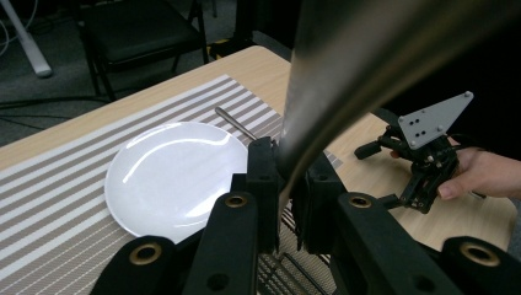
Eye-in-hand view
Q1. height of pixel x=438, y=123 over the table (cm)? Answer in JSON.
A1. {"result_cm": 13.4}

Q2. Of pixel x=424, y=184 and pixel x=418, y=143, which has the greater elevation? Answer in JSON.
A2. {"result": "pixel x=418, y=143"}

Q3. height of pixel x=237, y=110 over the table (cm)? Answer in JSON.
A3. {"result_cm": 0.0}

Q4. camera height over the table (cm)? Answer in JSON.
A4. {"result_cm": 33.1}

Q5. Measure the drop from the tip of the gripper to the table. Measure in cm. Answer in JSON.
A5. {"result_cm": 24.2}

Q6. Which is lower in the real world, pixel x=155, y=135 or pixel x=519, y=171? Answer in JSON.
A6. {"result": "pixel x=155, y=135"}

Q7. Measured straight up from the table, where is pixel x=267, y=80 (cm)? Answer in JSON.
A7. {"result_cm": 0.0}

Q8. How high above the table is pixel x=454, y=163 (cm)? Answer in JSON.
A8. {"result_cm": 8.8}

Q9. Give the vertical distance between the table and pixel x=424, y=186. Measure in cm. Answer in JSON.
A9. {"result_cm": 6.1}

